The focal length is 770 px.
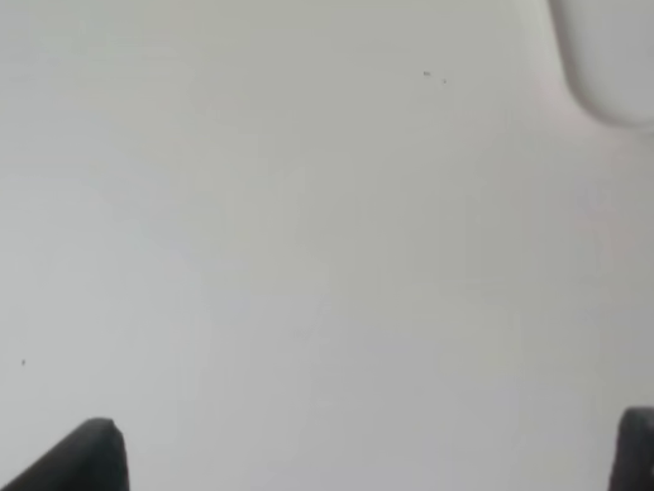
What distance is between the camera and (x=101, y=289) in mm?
365

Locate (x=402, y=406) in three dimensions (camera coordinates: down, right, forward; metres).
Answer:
(0.075, 0.035, 0.357)

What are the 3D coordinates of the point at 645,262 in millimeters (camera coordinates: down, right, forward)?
(8, 143, 346)

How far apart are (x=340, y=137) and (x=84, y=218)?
4.99 inches

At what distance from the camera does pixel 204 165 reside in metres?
0.361

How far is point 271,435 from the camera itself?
362 millimetres

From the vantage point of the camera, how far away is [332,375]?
0.360 metres

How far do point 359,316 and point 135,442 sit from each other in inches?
4.79

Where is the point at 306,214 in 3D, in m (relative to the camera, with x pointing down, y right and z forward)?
(-0.014, -0.009, 0.359)

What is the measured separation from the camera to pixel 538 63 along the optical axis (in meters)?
0.348

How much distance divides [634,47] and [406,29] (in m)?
0.101

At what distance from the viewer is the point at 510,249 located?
35.1cm

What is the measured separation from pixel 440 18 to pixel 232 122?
106mm

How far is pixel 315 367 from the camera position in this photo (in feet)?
1.181

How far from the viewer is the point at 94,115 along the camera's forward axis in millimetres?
363

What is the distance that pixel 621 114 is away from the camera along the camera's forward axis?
0.346m

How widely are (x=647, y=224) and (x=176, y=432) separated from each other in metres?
0.236

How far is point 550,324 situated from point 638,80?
0.116 metres
